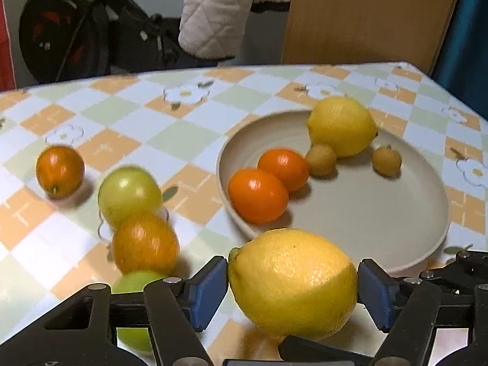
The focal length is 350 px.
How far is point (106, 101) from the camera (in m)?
0.358
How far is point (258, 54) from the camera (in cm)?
118.4
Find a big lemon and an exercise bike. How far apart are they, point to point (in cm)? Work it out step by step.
Big lemon: pixel (293, 282), depth ≈ 13.5 cm
Exercise bike: pixel (81, 25), depth ≈ 90.0 cm
Offset across the image ≈ 90.2 cm
Depth offset = 90.0 - 13.5 = 76.5 cm
Distance = √(offset across the image² + depth offset²) = √(90.2² + 76.5²) = 118.3 cm
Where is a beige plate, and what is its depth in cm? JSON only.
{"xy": [390, 222], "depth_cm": 27.3}
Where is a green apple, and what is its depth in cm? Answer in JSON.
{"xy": [129, 191], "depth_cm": 20.7}
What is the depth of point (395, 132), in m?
0.395
